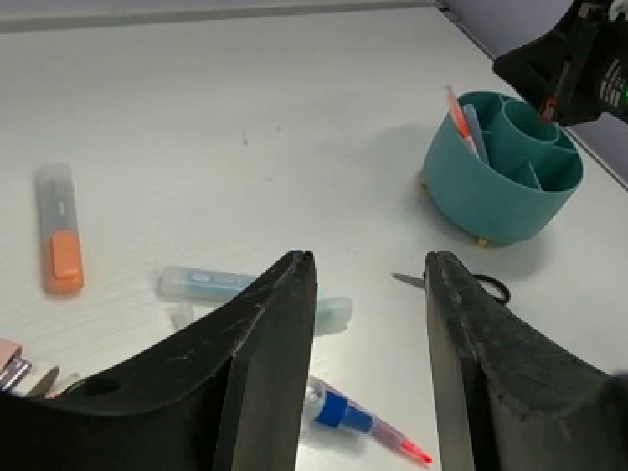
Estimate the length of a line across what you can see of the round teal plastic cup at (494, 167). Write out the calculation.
True span ≈ 14.1 cm
Opposite edges: (438, 127), (557, 212)
Apparent span = √((557 − 438)² + (212 − 127)²) = 146 px
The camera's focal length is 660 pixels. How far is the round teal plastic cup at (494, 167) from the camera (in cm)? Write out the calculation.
Distance = focal length × true span / apparent span = 660 × 14.1 / 146 = 63.7 cm
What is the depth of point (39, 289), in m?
0.448
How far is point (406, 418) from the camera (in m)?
0.491
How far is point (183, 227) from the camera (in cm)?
53.4
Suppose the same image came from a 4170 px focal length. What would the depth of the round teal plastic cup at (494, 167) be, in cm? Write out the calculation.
Distance = focal length × true span / apparent span = 4170 × 14.1 / 146 = 402.7 cm
